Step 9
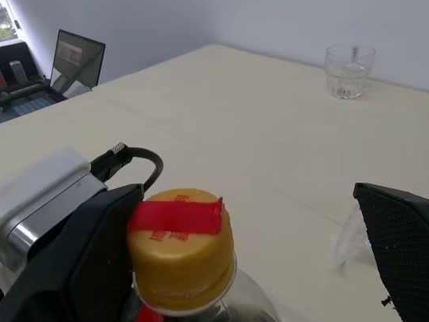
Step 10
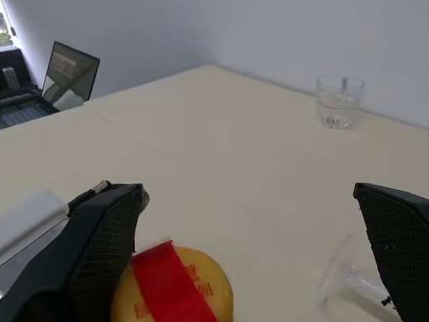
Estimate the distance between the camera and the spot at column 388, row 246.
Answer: I'd estimate 8.3 cm.
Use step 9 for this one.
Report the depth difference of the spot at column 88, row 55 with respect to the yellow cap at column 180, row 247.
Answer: Looks like 81.8 cm.
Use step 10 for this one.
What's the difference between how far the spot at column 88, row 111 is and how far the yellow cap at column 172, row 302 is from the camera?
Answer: The spot at column 88, row 111 is 61.6 cm farther back.
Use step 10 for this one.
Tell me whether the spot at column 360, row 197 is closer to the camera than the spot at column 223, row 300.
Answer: no
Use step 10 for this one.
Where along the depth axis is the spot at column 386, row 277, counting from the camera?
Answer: Roughly 8.4 cm from the viewpoint.
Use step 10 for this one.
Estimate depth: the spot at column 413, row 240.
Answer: Looks like 7.3 cm.
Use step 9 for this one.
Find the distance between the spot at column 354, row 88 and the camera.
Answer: Somewhere near 57.2 cm.
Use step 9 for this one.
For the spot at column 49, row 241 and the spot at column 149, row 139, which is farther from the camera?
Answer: The spot at column 149, row 139 is further away.
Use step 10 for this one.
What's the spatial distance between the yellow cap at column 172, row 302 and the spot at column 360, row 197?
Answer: 6.7 cm or so.
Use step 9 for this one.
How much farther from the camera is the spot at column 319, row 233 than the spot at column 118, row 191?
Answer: 24.5 cm.
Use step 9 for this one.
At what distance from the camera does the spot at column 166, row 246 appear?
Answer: Roughly 7.4 cm.
